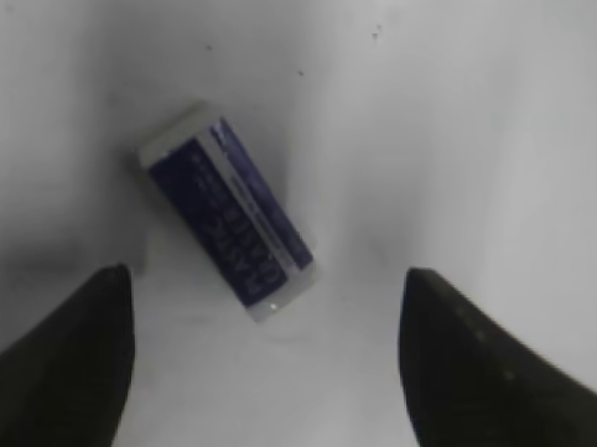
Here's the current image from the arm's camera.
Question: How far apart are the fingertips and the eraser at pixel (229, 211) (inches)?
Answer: I estimate 1.0 inches.

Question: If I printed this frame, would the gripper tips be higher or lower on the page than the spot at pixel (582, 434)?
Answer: In the frame, the gripper tips appear higher than the spot at pixel (582, 434).

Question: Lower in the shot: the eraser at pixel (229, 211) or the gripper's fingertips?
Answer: In the shot, the gripper's fingertips appear lower than the eraser at pixel (229, 211).

